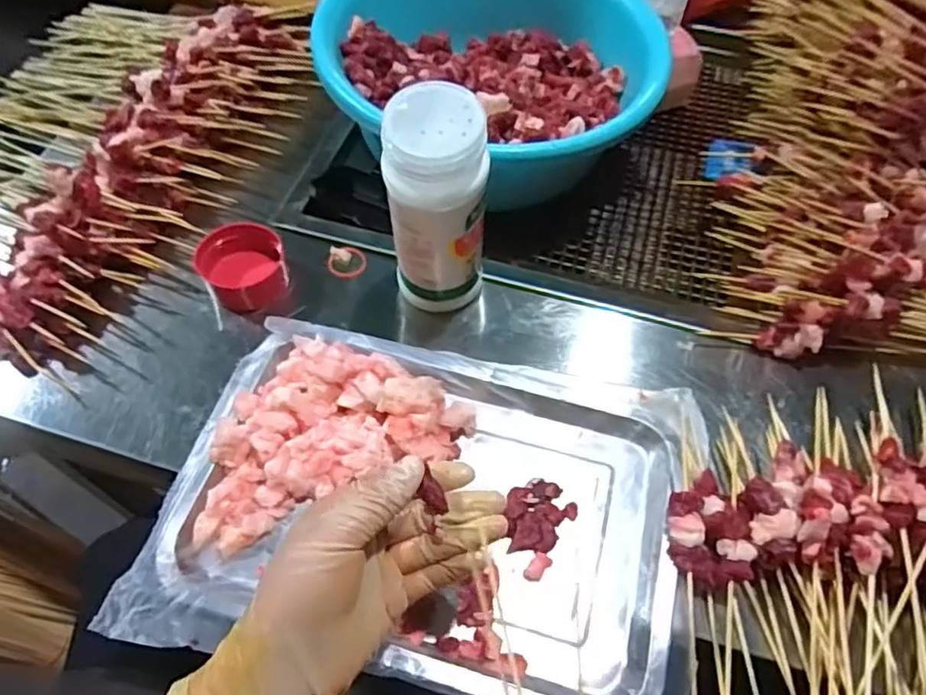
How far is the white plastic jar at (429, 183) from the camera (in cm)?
41.1
